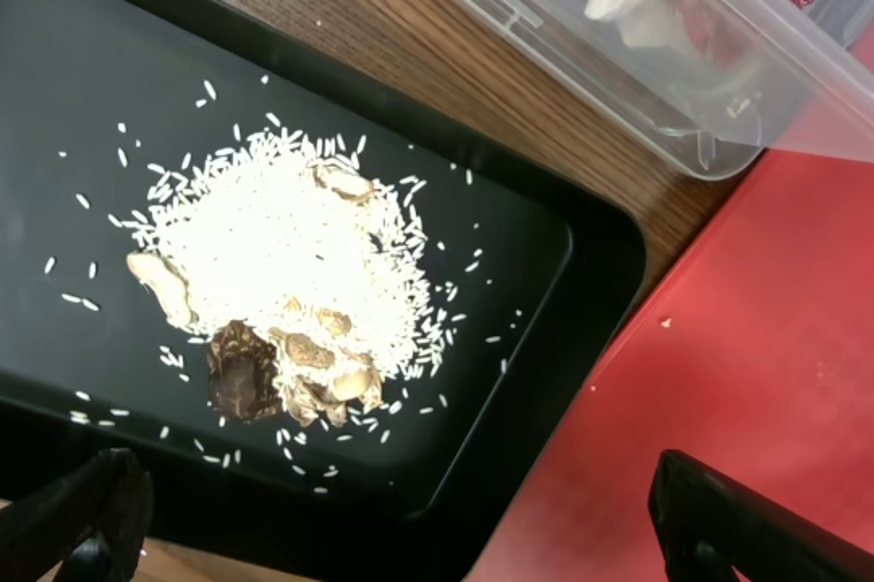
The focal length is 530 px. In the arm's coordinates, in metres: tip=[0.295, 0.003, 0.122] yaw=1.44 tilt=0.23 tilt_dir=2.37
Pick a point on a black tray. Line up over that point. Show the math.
Black tray: pixel (63, 67)
Going straight down, the gripper lands at: (356, 293)
Offset right in the image ≈ -0.102 m
Offset up in the image ≈ 0.083 m
Image right, in the arm's axes = (cos(yaw), sin(yaw)) = (cos(1.44), sin(1.44)) = (0.130, 0.991)
Image up, in the arm's axes = (-sin(yaw), cos(yaw)) = (-0.991, 0.130)
Move = offset right * image right + offset up * image up = -0.102 * (0.130, 0.991) + 0.083 * (-0.991, 0.130) = (-0.096, -0.090) m
New position = tip + move = (0.295, 0.003) + (-0.096, -0.090) = (0.199, -0.087) m
Distance to move = sqrt((-0.096)^2 + (-0.090)^2) = 0.132 m
Lined up before moving (within 0.02 m)? 0.132 >= 0.02, so no
